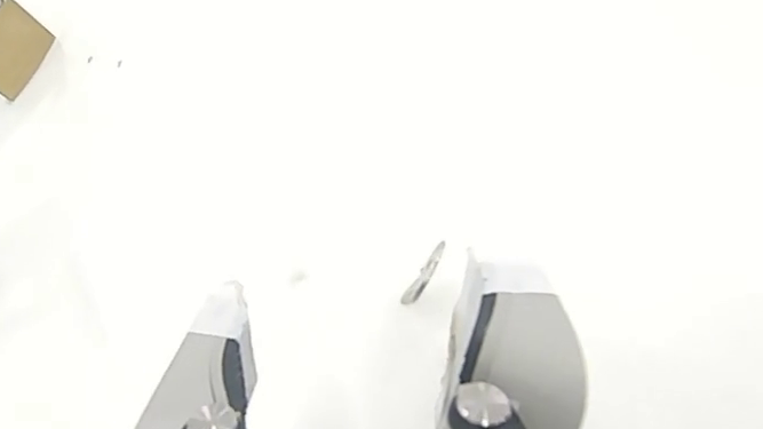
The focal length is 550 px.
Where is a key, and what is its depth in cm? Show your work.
Pixel: (423, 273)
Edge pixels: (405, 305), (445, 243)
Span in pixels = sqrt((445 - 405)^2 + (305 - 243)^2) = 74 px
True span: about 2.4 cm
Depth = focal length * true span / span in pixels = 550 * 2.4 / 74 = 17.8 cm
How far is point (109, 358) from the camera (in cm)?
21.6
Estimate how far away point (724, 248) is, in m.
0.148
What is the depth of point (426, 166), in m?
0.191
